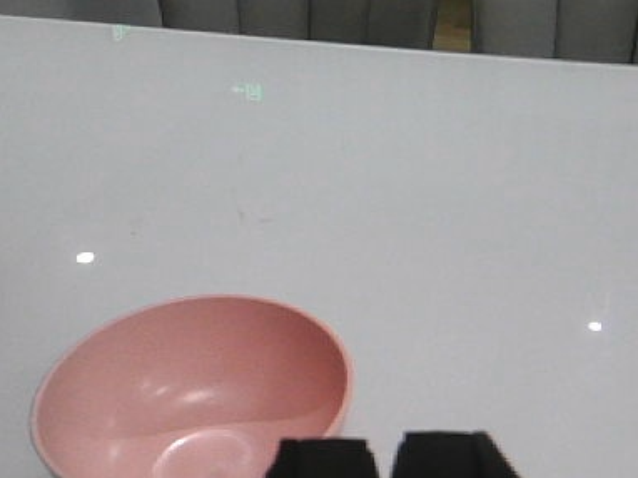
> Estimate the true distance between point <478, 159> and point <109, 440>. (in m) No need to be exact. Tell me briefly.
Just about 0.40 m.
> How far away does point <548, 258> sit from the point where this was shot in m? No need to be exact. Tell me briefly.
0.54 m or so.
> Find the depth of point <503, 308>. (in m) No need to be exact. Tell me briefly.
About 0.49 m.
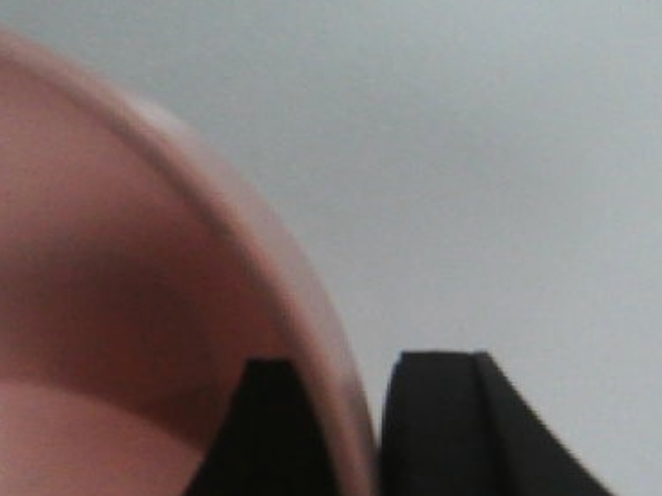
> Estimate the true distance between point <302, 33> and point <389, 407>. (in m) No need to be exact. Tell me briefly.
Just about 0.18 m.
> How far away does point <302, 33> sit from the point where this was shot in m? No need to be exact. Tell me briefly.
0.27 m or so.
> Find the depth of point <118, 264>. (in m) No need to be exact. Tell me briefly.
About 0.15 m.
